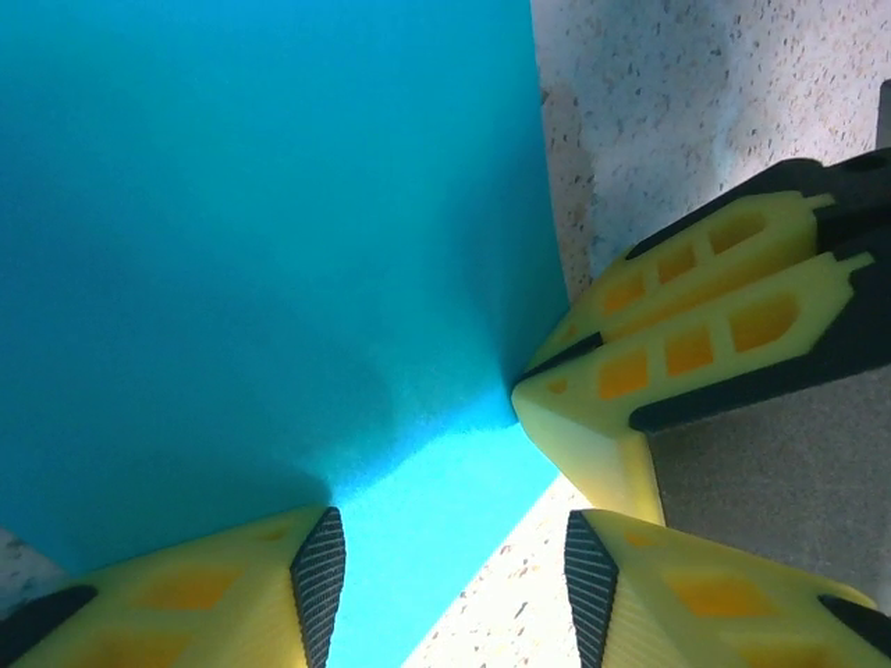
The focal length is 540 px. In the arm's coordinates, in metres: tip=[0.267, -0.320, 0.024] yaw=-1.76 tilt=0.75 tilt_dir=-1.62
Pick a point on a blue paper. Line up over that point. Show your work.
Blue paper: at (283, 279)
Spot straight below the gripper: (401, 492)
Error right in the image ≈ -0.019 m
Error up in the image ≈ 0.045 m
Image right, in the arm's axes = (cos(yaw), sin(yaw)) = (cos(-1.76), sin(-1.76)) = (-0.188, -0.982)
Image up, in the arm's axes = (-sin(yaw), cos(yaw)) = (0.982, -0.188)
Move = error right × image right + error up × image up = -0.019 × (-0.188, -0.982) + 0.045 × (0.982, -0.188) = (0.048, 0.010) m
Goal = tip + move = (0.267, -0.320) + (0.048, 0.010) = (0.315, -0.310) m
Distance to move = √(0.048² + 0.010²) = 0.049 m
Lined up before the move (within 0.02 m)? 0.049 ≥ 0.02, so no
